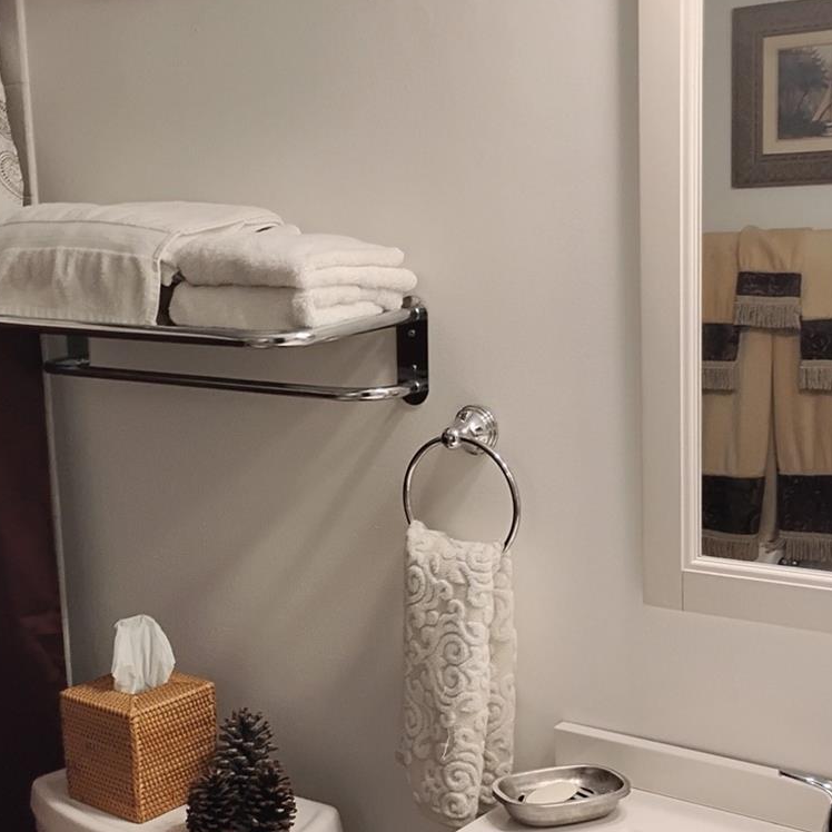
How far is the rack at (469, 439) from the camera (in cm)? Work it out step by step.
Edge pixels: (466, 405), (508, 551)
Physical span ≈ 17.3 cm
Apparent span = √((508 - 466)² + (551 - 405)²) = 152 px
Focal length ≈ 1430 px
Distance = focal length × physical span / apparent span = 1430 × 17.3 / 152 = 162.8 cm
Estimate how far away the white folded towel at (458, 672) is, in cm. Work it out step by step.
Edge pixels: (460, 538), (456, 825)
Physical span ≈ 33.2 cm
Apparent span = √((460 - 456)² + (825 - 538)²) = 287 px
Distance = focal length × physical span / apparent span = 1430 × 33.2 / 287 = 165.4 cm
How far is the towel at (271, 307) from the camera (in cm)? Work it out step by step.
Edge pixels: (168, 304), (399, 310)
Physical span ≈ 26.7 cm
Apparent span = √((399 - 168)² + (310 - 304)²) = 231 px
Distance = focal length × physical span / apparent span = 1430 × 26.7 / 231 = 165.3 cm
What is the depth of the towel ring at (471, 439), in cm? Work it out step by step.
Edge pixels: (465, 405), (508, 551)
Physical span ≈ 17.3 cm
Apparent span = √((508 - 465)² + (551 - 405)²) = 152 px
Distance = focal length × physical span / apparent span = 1430 × 17.3 / 152 = 162.8 cm
